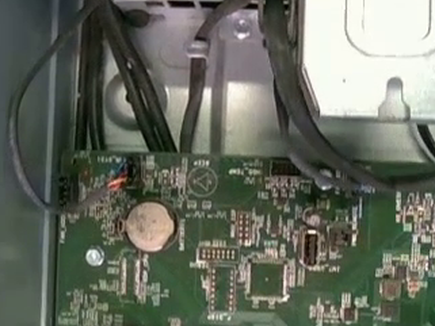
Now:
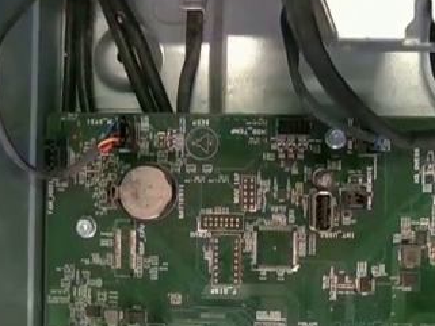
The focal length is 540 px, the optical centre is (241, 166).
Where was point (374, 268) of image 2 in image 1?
[357, 299]
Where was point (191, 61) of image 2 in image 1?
[194, 104]
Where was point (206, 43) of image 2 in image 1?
[208, 87]
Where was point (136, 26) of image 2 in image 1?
[143, 70]
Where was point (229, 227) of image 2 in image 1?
[225, 259]
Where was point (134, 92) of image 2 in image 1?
[141, 131]
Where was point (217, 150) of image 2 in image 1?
[216, 188]
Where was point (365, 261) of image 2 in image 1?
[349, 293]
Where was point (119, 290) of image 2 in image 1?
[124, 314]
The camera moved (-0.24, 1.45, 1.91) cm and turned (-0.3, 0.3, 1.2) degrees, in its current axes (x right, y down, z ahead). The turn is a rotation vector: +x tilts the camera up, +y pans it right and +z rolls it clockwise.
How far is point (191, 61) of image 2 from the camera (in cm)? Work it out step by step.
Match in image 1: (194, 104)
Lens distortion: small
Without the rotation = (194, 104) rotated by (0.3, -0.3, -1.2) degrees = (190, 102)
Shift in y = 102 - 61 = 41 px
Pixels from centre = 102 - 166 = -64 px
Depth = (focal length × move down - pixels from centre × move ahead) / shift = (540 × 1.45 - (-64) × 1.91) / 41 = (783 - (-122.24)) / 41 = 905.24 / 41 = 22.1 cm
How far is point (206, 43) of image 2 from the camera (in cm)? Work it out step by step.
Match in image 1: (208, 87)
Lens distortion: small
Without the rotation = (208, 87) rotated by (0.3, -0.3, -1.2) degrees = (203, 85)
Shift in y = 85 - 43 = 42 px
Pixels from centre = 85 - 166 = -81 px
Depth = (focal length × move down - pixels from centre × move ahead) / shift = (540 × 1.45 - (-81) × 1.91) / 42 = (783 - (-154.71)) / 42 = 937.71 / 42 = 22.3 cm
